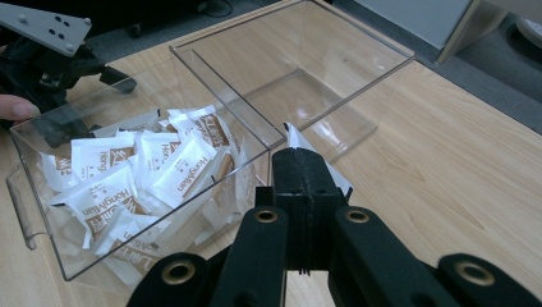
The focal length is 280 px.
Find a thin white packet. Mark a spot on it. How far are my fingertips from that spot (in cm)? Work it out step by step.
Where the fingertips would meet: pixel (292, 169), depth ≈ 11.2 cm
Thin white packet: pixel (183, 166), depth ≈ 24.6 cm
Forward = object depth - fingertip depth = 24.6 - 11.2 = 13.4 cm
Right of the fingertips ≈ -8.6 cm
Down from the fingertips ≈ 0.6 cm
Distance = √(forward² + right² + down²) = √(13.4² + (-8.6)² + 0.6²) = 15.9 cm
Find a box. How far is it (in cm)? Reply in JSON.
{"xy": [294, 67], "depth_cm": 42.4}
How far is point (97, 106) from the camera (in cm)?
26.6
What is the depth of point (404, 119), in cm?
37.4
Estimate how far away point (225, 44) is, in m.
0.308
